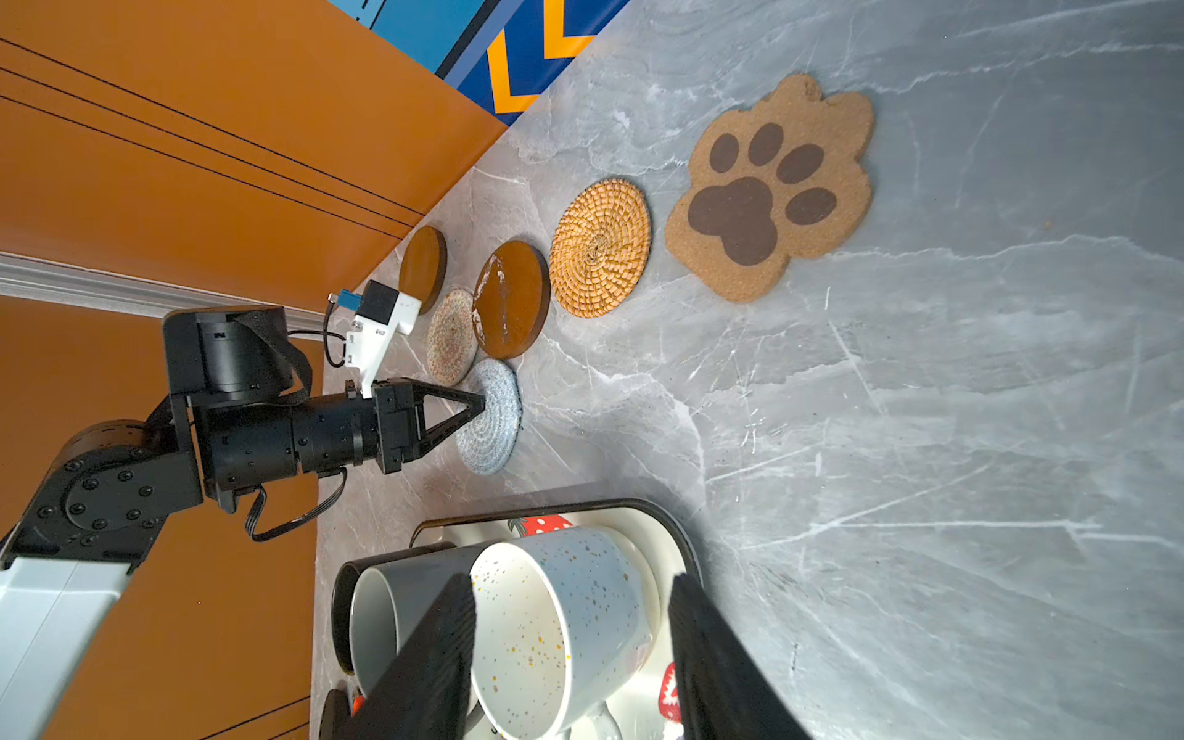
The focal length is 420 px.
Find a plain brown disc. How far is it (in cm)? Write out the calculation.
Position in the image: (512, 294)
Endpoints: (492, 356), (529, 245)
Size in the image = sqrt((529 - 492)^2 + (356 - 245)^2) = 117 px
True size ≈ 10.6 cm
Depth = focal length * true size / size in the image = 420 * 10.6 / 117 = 38.1 cm
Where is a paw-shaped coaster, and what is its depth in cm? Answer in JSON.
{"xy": [774, 201], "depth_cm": 24.6}
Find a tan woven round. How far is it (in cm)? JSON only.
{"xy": [602, 235], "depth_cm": 33.9}
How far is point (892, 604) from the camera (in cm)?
19.3
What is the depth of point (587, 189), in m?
0.356
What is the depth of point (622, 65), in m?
0.353
